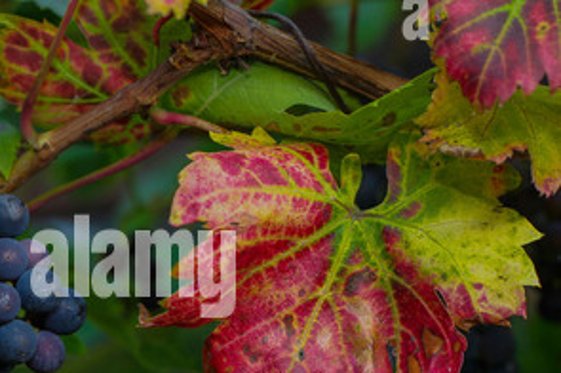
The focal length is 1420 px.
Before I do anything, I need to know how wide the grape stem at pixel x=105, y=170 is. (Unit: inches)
0.1in
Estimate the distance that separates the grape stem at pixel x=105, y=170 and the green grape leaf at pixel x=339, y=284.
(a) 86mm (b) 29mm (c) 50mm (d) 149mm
(a) 86mm
